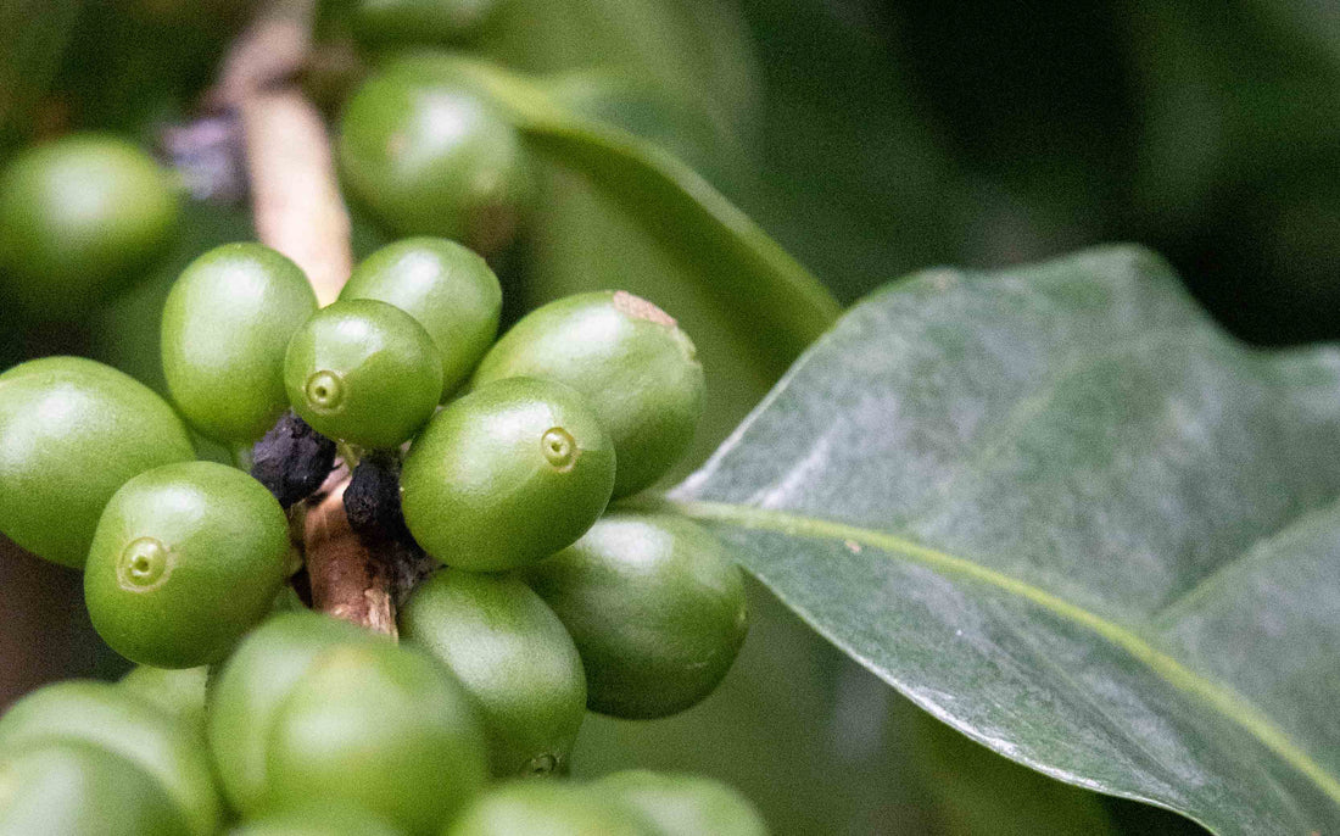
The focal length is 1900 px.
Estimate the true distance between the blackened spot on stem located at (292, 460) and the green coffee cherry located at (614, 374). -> 2.2 cm
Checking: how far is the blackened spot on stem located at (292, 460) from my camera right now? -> 12.4 cm
